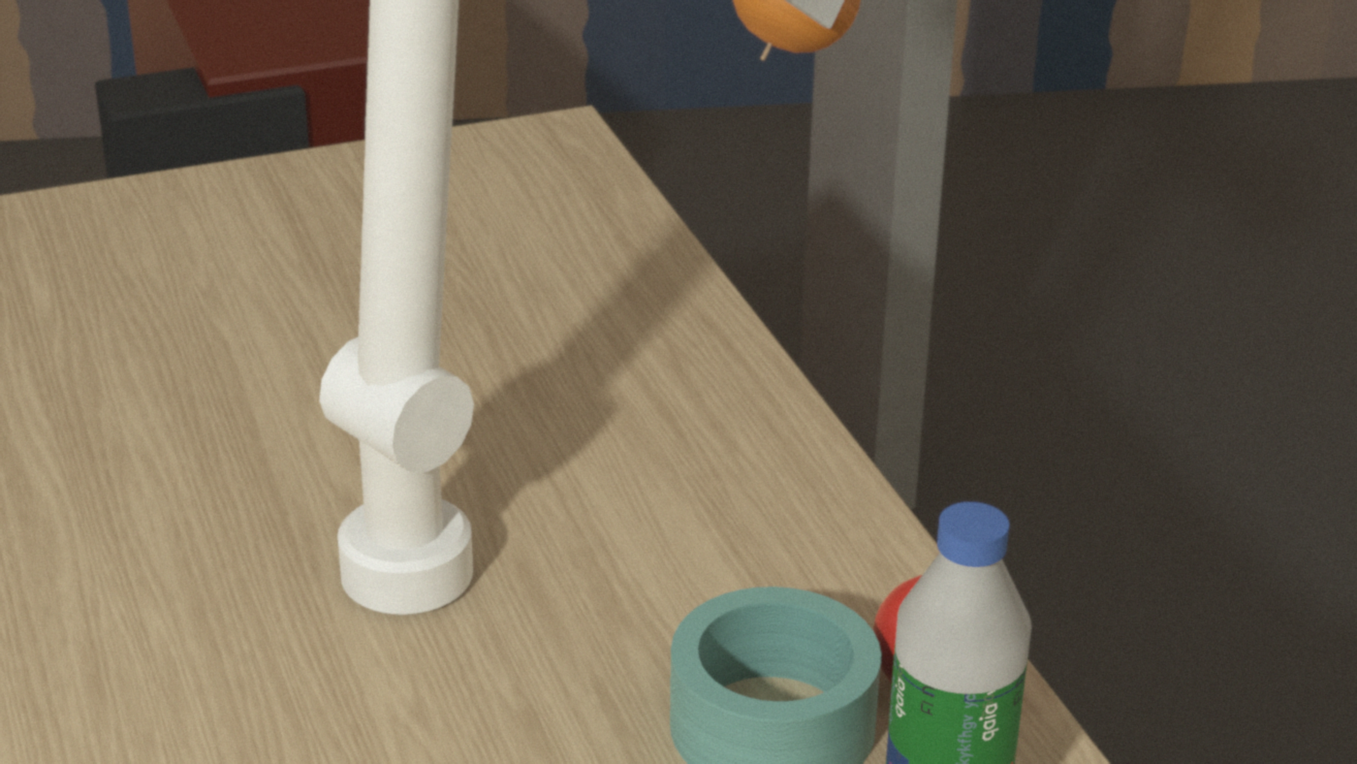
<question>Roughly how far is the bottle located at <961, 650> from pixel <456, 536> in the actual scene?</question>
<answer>about 329 mm</answer>
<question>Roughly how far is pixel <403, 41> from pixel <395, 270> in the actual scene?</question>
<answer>about 118 mm</answer>
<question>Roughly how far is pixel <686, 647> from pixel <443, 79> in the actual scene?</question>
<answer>about 298 mm</answer>
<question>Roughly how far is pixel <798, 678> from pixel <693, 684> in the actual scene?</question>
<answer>about 94 mm</answer>
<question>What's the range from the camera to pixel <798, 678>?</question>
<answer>about 1196 mm</answer>
